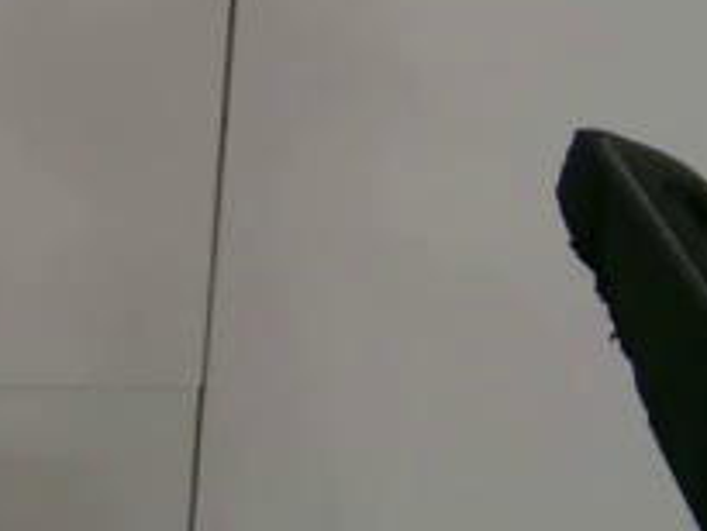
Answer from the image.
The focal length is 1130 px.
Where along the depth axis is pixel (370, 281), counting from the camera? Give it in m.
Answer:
0.532 metres
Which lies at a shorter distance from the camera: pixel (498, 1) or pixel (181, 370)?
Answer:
pixel (498, 1)
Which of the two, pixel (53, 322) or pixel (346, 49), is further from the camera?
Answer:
pixel (53, 322)
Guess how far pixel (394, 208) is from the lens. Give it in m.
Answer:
0.498 metres
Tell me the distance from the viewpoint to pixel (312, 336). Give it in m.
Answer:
0.559 metres
